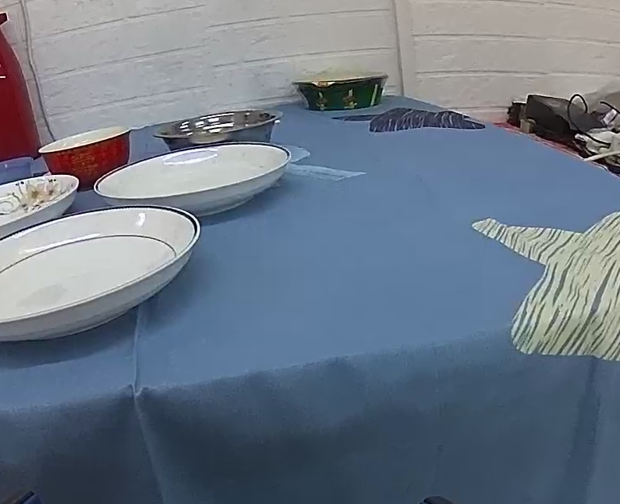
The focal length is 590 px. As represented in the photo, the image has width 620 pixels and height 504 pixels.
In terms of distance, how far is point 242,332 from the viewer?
299 mm

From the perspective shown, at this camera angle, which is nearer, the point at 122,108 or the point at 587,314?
the point at 587,314

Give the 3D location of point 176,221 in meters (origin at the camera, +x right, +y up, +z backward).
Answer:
(-0.090, 0.022, -0.398)

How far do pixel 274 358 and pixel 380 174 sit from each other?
31.9cm

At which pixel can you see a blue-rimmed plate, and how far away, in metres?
(65, 273), 0.386 metres

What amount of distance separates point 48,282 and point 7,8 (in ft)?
2.671

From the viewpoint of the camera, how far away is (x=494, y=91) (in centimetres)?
118.5

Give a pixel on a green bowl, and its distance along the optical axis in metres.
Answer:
[341,92], 0.959 metres

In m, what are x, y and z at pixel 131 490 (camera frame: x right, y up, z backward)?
(-0.084, -0.113, -0.257)

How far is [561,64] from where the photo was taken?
3.922 ft

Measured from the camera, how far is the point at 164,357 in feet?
0.922

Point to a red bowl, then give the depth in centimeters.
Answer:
[85, 149], 59.9 centimeters

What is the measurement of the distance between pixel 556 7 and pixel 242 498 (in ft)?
4.092

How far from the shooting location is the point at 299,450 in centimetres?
26.9

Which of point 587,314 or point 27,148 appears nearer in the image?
point 587,314

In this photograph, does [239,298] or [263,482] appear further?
[239,298]

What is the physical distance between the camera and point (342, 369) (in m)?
0.271

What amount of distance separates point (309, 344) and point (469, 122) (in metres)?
0.601

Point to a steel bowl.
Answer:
(218,128)

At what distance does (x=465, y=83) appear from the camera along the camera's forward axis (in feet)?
3.828

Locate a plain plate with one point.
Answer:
(192, 177)

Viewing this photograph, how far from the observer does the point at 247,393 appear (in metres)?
0.263
